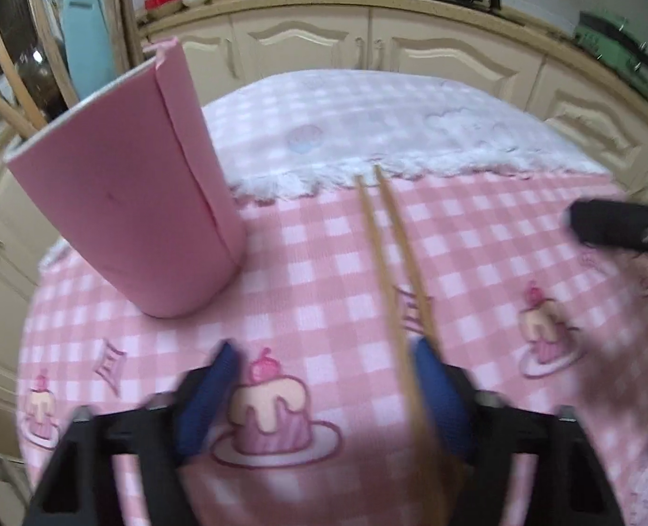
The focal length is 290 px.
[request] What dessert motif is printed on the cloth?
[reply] Small cakes on plates, topped with a cherry-like decoration
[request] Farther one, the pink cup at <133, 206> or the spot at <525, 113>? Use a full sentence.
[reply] Between the pink cup at <133, 206> and the spot at <525, 113>, the more distant from the lens is the spot at <525, 113>.
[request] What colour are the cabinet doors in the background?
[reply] Cream
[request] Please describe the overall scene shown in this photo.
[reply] The photo shows a kitchen setting in which a cloth-covered surface holds a pink cup and a pair of thin wooden sticks. Black gripper jaws with blue pads extend into view from the bottom edge. Cabinets beneath a curved countertop are visible in the background, and wooden utensils appear at the upper left.
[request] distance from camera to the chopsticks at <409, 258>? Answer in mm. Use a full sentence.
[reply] The chopsticks at <409, 258> is at a depth of 145 mm.
